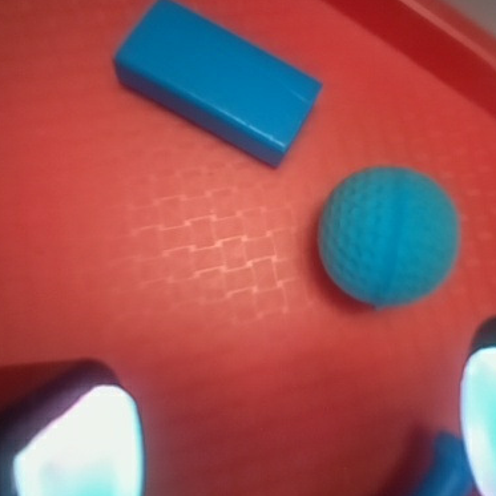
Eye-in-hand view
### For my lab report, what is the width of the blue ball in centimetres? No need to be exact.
4 centimetres.

